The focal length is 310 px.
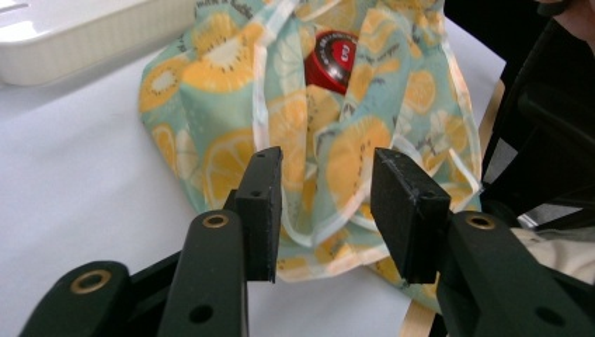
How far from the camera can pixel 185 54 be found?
0.197 m

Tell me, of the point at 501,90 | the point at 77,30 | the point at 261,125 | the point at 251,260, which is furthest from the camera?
the point at 501,90

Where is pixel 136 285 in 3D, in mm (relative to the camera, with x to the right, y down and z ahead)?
(-34, 25, 64)

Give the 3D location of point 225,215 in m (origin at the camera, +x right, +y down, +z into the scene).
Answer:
(-0.018, 0.012, 0.075)

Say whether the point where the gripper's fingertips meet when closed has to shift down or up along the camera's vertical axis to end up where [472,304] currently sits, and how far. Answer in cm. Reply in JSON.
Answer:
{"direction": "down", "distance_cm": 2.3}

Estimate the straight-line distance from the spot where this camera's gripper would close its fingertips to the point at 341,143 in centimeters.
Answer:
5.0

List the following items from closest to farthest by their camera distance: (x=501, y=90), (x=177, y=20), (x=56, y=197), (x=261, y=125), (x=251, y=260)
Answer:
(x=251, y=260) → (x=261, y=125) → (x=56, y=197) → (x=177, y=20) → (x=501, y=90)

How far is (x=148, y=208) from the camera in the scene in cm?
18.1

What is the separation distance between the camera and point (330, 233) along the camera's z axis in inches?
6.04

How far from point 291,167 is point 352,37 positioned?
4.51 inches

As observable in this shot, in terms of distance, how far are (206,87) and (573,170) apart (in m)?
0.491

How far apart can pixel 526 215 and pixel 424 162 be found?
1.376 ft

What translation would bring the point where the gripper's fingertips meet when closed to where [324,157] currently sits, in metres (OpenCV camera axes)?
(0.004, -0.013, 0.045)

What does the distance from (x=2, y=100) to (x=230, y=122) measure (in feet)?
0.500

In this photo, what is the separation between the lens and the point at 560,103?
410 millimetres

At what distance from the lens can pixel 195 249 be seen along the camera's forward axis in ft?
0.207

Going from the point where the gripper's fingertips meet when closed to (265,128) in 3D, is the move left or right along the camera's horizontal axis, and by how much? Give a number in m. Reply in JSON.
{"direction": "left", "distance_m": 0.025}

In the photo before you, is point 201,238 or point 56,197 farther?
point 56,197

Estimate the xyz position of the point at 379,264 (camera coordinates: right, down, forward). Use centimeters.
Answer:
(5.4, 6.3, 19.9)

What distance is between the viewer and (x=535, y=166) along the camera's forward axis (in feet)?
1.441

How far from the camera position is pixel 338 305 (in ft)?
0.626

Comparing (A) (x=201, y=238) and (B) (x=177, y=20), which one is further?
(B) (x=177, y=20)

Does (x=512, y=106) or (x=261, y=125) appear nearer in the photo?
(x=261, y=125)

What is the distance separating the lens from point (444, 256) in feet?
0.250

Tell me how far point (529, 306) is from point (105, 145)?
216 mm

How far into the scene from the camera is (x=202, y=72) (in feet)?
0.514

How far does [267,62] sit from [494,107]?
351 mm
